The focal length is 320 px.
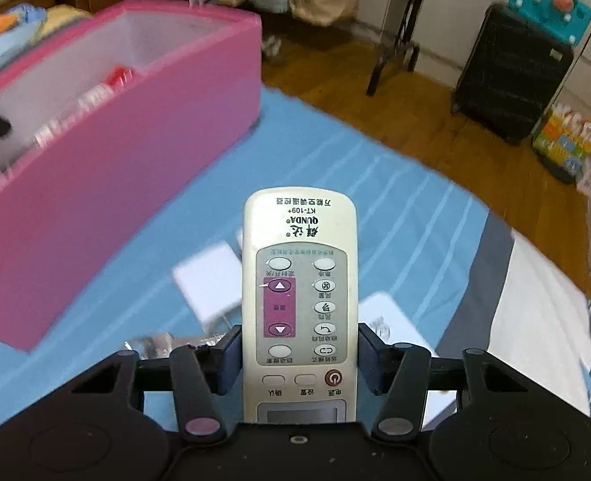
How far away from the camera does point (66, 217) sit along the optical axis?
16.2 cm

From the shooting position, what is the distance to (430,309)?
0.697ft

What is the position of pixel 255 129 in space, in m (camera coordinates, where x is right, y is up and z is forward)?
(-0.039, 0.109, 0.306)

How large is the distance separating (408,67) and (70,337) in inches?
61.83

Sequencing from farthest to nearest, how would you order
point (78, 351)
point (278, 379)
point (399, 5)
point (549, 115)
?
point (399, 5)
point (549, 115)
point (78, 351)
point (278, 379)

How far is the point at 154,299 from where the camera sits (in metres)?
0.207

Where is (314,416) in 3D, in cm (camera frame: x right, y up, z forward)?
(0.7, -6.6, 11.0)

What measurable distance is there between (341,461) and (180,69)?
216 millimetres

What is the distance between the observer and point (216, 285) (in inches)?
7.15

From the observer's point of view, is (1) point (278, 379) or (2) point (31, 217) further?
(2) point (31, 217)

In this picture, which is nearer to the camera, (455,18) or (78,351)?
(78,351)

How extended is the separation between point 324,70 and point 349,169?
3.692 feet

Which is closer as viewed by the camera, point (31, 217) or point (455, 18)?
point (31, 217)

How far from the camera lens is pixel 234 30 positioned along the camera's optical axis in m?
0.203

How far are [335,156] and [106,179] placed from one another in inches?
7.95

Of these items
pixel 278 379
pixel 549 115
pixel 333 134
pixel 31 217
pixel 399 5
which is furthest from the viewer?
pixel 399 5

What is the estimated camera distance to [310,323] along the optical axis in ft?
0.385

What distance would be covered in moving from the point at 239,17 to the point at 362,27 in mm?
1449

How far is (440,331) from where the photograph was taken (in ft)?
0.666

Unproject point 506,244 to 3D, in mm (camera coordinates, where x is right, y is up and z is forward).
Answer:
(197, -1, 260)

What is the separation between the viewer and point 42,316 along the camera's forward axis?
0.171 m

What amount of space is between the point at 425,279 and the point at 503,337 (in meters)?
0.078

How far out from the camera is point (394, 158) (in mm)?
310
